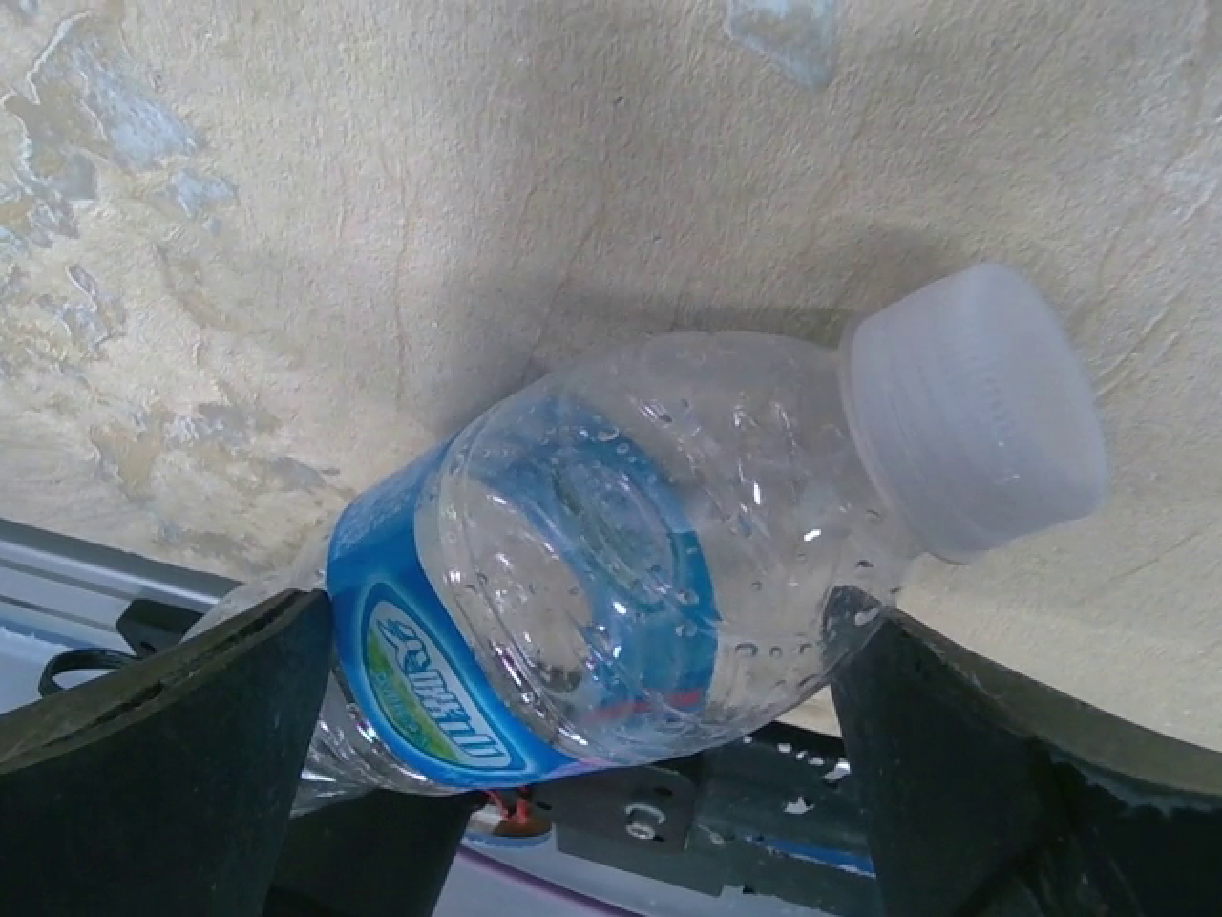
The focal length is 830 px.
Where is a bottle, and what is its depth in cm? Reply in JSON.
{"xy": [615, 574], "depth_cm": 11.0}
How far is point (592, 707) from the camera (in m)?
0.11
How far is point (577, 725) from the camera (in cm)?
11.3
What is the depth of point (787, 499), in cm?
11.3
